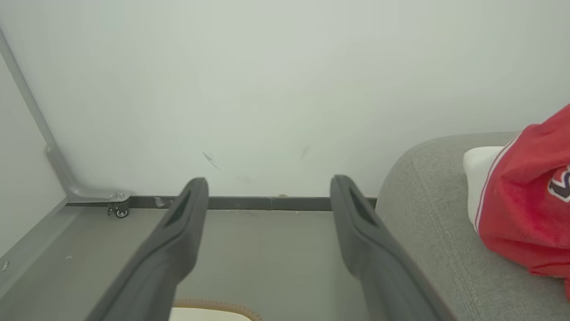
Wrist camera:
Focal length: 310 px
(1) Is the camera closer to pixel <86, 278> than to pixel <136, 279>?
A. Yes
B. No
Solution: B
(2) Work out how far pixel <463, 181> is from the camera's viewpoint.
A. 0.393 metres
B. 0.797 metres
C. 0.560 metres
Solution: A
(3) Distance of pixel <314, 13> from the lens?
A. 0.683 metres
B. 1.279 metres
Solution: A
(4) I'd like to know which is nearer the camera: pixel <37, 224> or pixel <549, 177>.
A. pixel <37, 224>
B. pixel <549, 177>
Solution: B
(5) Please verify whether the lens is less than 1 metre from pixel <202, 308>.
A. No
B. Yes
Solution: B
